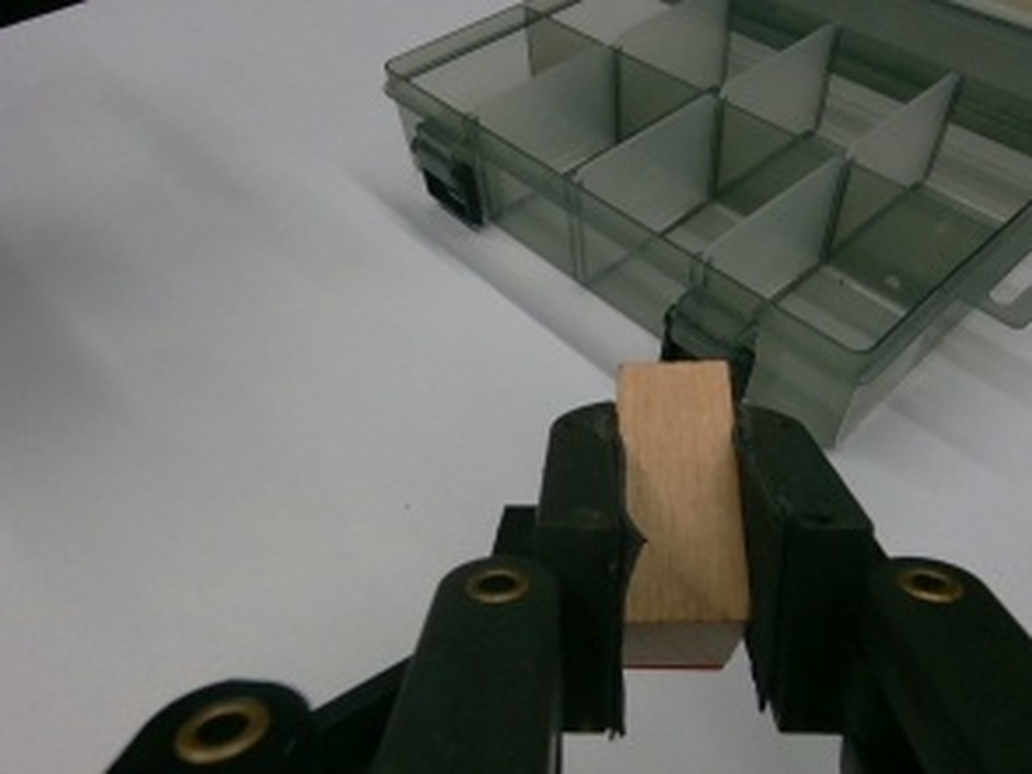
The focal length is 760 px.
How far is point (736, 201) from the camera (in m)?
0.262
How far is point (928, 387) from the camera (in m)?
0.220
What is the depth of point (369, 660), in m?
0.174
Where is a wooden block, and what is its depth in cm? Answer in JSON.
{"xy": [687, 583], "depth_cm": 7.8}
